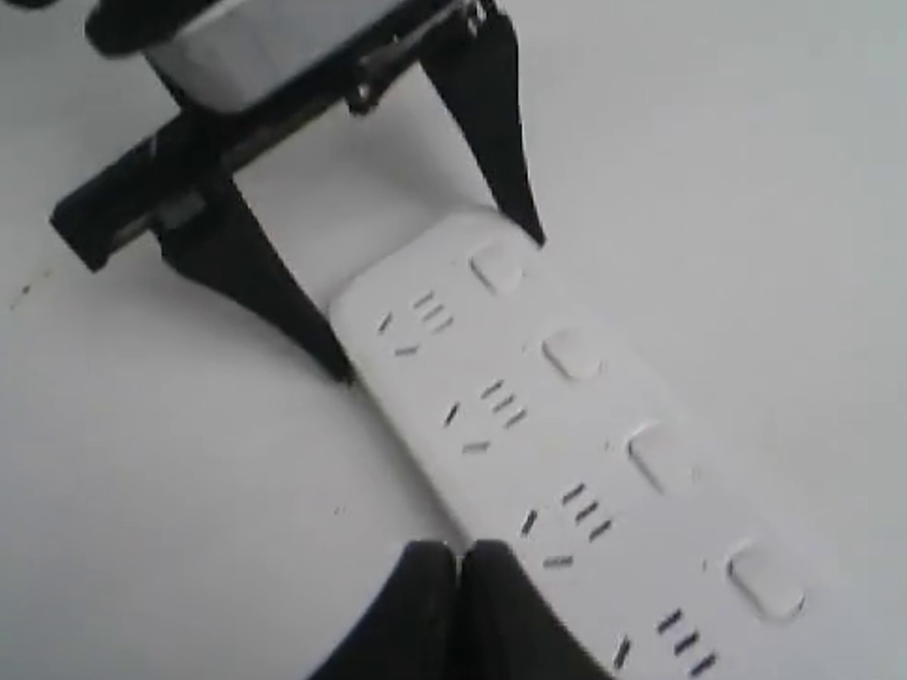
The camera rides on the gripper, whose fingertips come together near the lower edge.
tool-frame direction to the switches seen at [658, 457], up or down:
down
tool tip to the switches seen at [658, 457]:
14.8 cm
